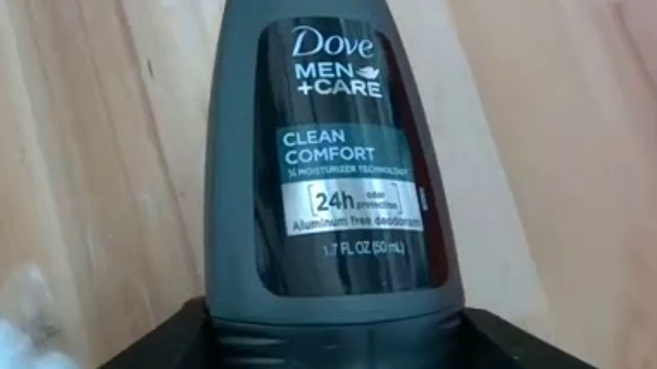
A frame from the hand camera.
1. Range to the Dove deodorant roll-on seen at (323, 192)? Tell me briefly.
9.1 centimeters from the camera.
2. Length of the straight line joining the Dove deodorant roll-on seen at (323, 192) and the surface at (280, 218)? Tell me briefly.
Around 0.8 centimeters.
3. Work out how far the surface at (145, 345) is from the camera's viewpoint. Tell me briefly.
Looks like 8.0 centimeters.
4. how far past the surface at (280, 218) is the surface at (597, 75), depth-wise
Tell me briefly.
by 9.8 centimeters
